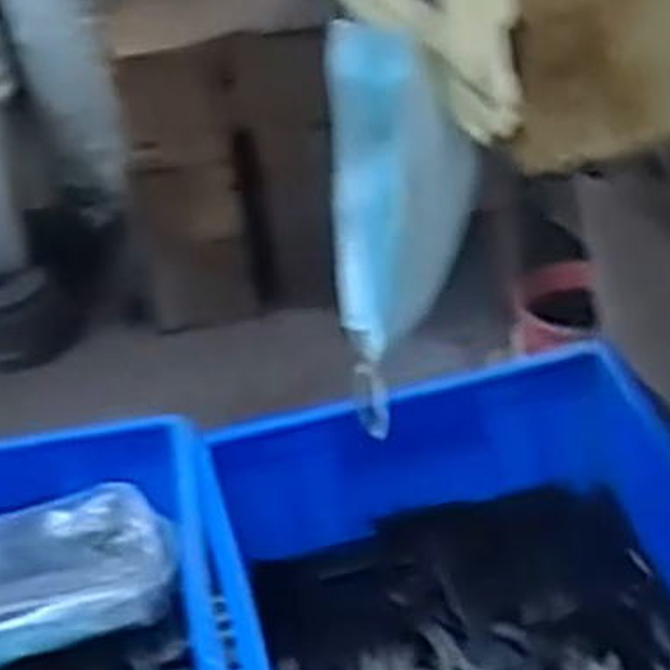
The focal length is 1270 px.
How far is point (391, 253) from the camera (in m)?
0.646
